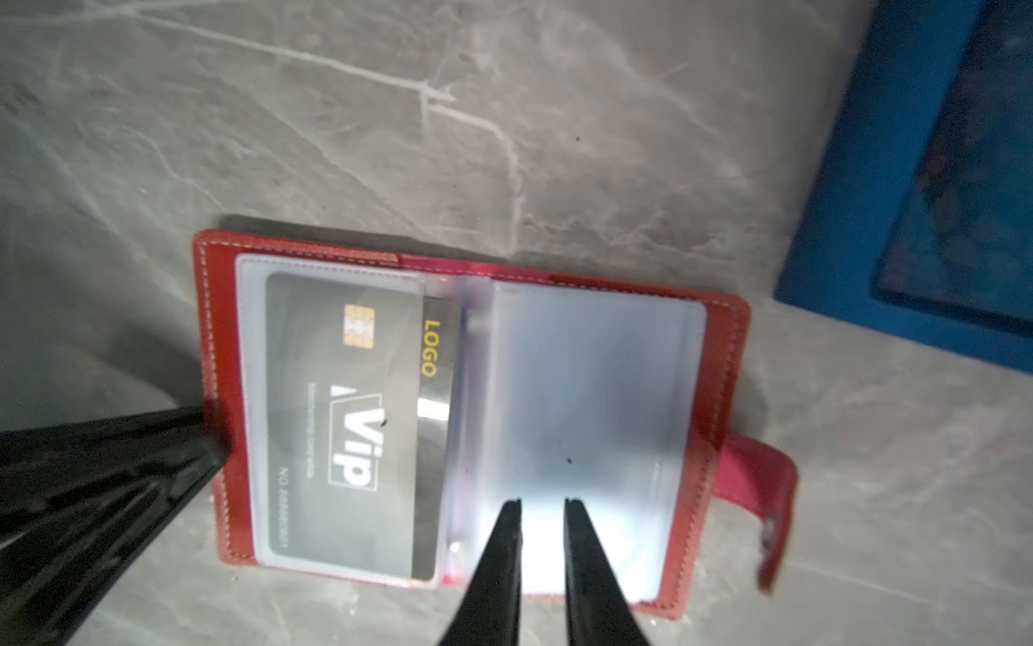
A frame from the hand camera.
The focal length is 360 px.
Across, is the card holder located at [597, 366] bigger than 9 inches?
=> Nope.
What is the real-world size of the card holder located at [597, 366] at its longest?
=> 6.1 inches.
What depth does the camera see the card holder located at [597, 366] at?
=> 4.1 inches.
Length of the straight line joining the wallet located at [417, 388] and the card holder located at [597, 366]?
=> 2.0 inches.
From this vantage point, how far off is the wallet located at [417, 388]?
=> 4.0 inches.
